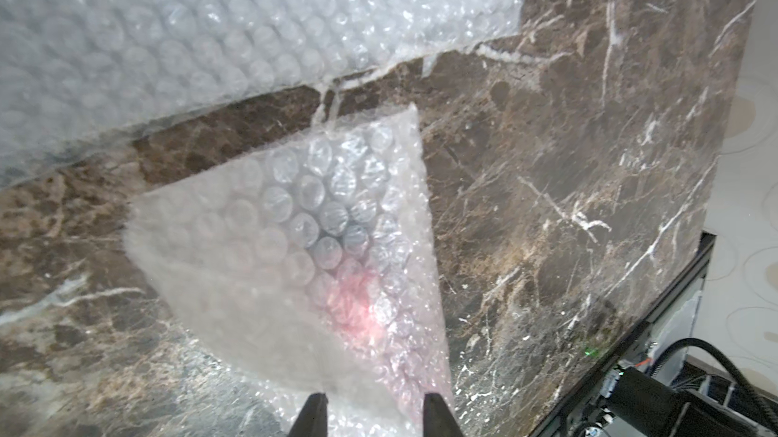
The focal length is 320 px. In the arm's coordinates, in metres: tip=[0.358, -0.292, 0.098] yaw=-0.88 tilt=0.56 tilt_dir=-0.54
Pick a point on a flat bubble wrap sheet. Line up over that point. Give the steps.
Flat bubble wrap sheet: at (171, 22)
Where the gripper would land: (293, 294)
Gap right in the picture ≈ -0.037 m
Gap up in the picture ≈ 0.109 m
Picture right, in the arm's axes = (cos(yaw), sin(yaw)) = (cos(-0.88), sin(-0.88)) = (0.637, -0.771)
Picture up, in the arm's axes = (-sin(yaw), cos(yaw)) = (0.771, 0.637)
Move = gap right × picture right + gap up × picture up = -0.037 × (0.637, -0.771) + 0.109 × (0.771, 0.637) = (0.060, 0.098) m
Goal = tip + move = (0.358, -0.292) + (0.060, 0.098) = (0.418, -0.194) m
Length of the move = √(0.060² + 0.098²) = 0.115 m
Lined up before moving (within 0.02 m)? 0.115 ≥ 0.02, so no
